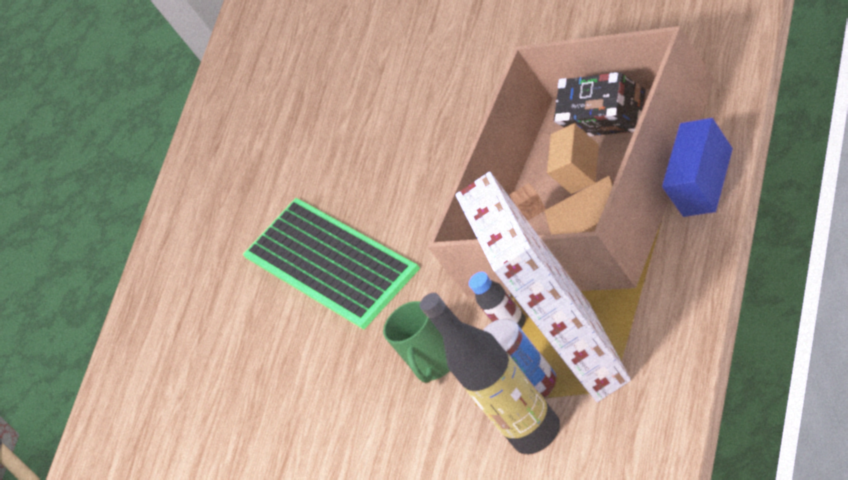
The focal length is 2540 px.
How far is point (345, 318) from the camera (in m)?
3.93
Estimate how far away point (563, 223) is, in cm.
374.0
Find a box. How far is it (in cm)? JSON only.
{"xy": [600, 103], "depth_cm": 382.0}
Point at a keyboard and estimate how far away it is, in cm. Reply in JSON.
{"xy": [331, 262], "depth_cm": 401.4}
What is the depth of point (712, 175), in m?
3.66
